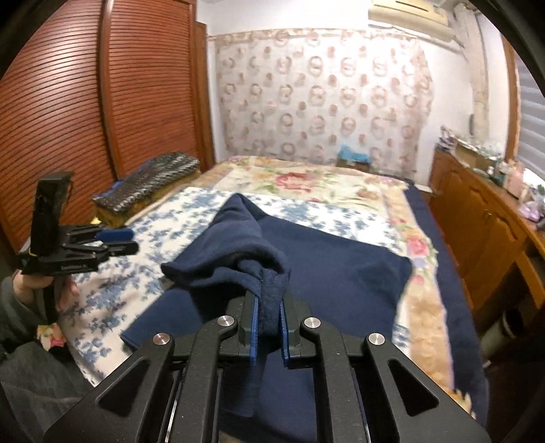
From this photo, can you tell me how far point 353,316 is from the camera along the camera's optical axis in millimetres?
211

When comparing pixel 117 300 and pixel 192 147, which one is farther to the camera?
pixel 192 147

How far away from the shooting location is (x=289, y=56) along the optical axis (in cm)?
157.8

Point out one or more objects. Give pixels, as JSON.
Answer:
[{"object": "slatted wardrobe doors", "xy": [85, 102]}]

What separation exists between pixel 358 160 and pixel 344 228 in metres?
1.726

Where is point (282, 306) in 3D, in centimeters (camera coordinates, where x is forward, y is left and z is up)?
(9.7, -0.8, -3.9)

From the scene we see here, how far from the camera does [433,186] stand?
1597 mm

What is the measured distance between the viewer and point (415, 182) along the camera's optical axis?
1768mm

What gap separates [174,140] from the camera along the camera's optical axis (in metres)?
1.159

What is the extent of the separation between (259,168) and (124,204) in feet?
3.839

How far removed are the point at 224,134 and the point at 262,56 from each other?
3.427ft

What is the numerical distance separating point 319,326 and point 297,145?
2226 mm

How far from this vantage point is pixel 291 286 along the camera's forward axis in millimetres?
262

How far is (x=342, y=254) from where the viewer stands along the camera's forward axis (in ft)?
0.998

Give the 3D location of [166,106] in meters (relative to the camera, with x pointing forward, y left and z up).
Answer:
(1.005, 0.599, 0.718)

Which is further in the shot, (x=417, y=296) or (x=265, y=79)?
(x=265, y=79)

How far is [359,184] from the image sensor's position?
1.214 m
